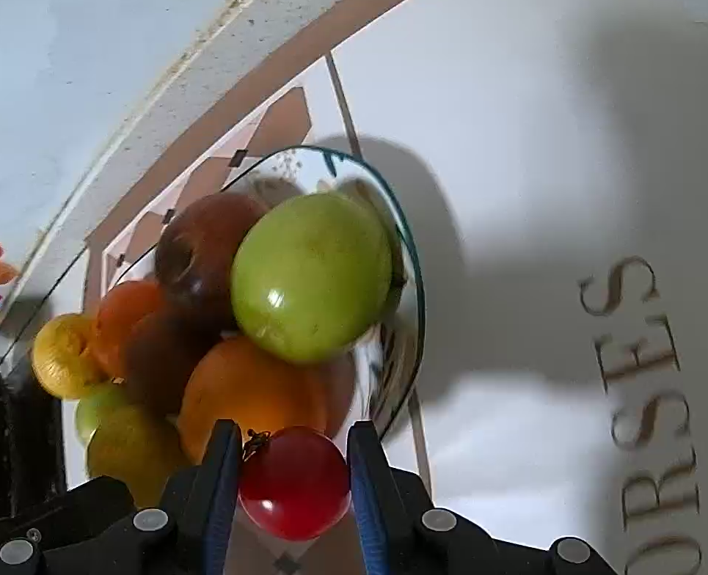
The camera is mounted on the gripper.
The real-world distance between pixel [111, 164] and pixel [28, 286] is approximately 0.274 m.
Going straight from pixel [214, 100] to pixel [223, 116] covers 0.018 m.
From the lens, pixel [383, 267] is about 0.150 m away.
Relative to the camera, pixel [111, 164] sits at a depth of 0.332 m.
